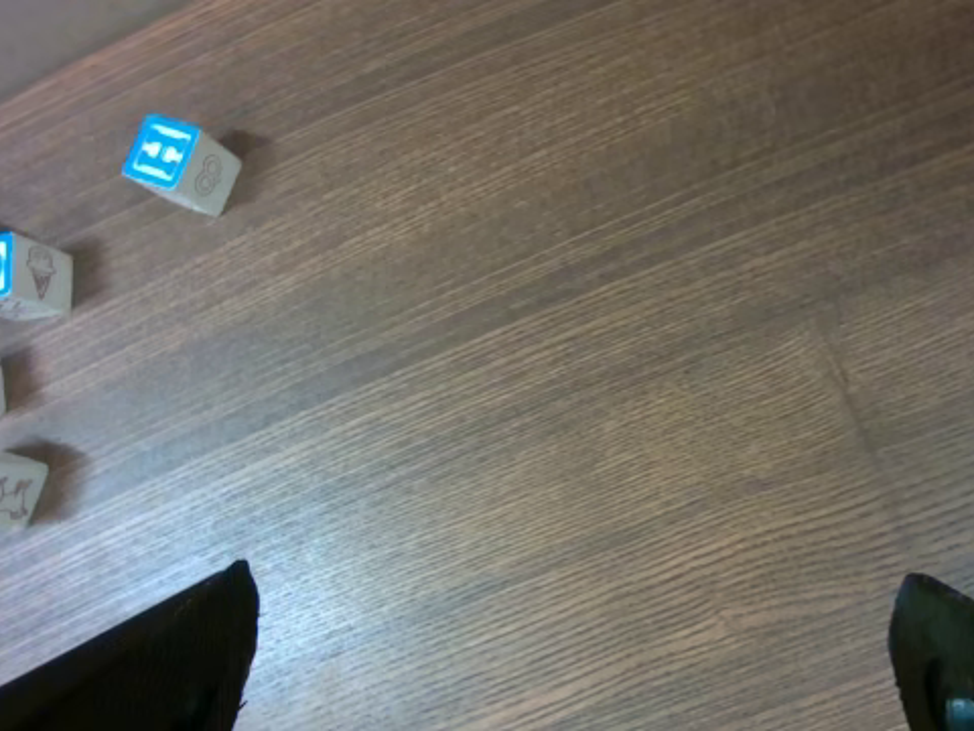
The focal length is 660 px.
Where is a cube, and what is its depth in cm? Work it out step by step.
Location: (181, 163)
Opposite edges: (167, 198), (200, 131)
Apparent span = sqrt((200 - 167)^2 + (198 - 131)^2) = 75 px
True span ≈ 3.3 cm
Distance from the camera = focal length * true span / apparent span = 660 * 3.3 / 75 = 29.0 cm
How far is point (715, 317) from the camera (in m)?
0.268
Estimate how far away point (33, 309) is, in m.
0.305
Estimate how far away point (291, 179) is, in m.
0.311
